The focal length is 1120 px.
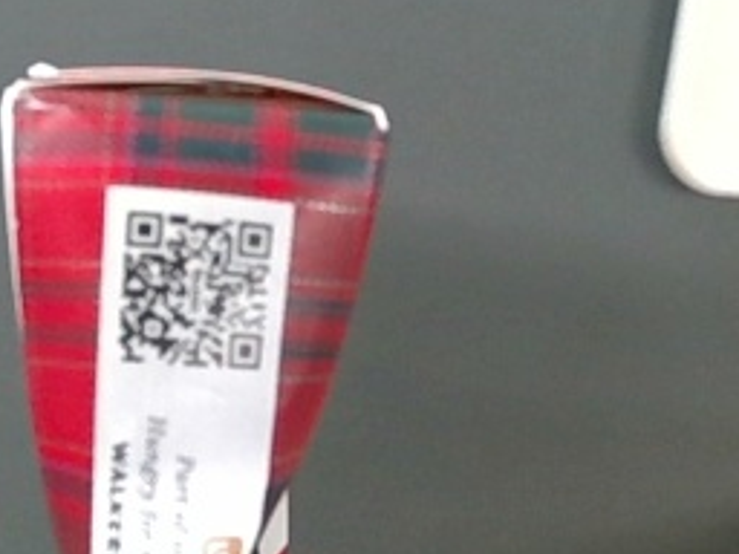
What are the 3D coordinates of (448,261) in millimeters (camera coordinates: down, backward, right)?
(-8, -564, 38)

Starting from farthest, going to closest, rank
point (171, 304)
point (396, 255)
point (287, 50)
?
point (396, 255), point (287, 50), point (171, 304)

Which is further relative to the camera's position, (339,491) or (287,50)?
(339,491)

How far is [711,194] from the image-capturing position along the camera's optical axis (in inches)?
22.62

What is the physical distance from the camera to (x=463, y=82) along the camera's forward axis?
541 millimetres

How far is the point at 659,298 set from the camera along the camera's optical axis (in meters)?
0.586

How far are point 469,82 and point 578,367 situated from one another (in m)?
0.159

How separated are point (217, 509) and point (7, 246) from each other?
446 mm

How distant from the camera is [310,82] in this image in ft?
1.739

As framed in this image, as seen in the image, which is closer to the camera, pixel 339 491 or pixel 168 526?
pixel 168 526

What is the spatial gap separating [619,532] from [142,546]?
1.767 feet

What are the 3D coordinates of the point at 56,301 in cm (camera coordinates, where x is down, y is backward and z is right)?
(0.3, -11.2, -3.2)

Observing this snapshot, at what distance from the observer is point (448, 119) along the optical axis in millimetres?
545

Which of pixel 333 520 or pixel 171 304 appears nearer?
pixel 171 304

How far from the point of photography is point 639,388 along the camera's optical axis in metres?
0.598

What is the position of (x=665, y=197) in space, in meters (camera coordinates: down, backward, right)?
(-0.040, -0.572, 0.144)

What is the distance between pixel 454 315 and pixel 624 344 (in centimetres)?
9.0

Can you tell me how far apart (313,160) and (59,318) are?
3.1cm

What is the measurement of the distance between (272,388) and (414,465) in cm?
48.5

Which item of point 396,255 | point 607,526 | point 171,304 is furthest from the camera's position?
point 607,526

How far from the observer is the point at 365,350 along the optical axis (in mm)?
571

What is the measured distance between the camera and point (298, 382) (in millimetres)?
116

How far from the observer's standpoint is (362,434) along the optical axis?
582mm
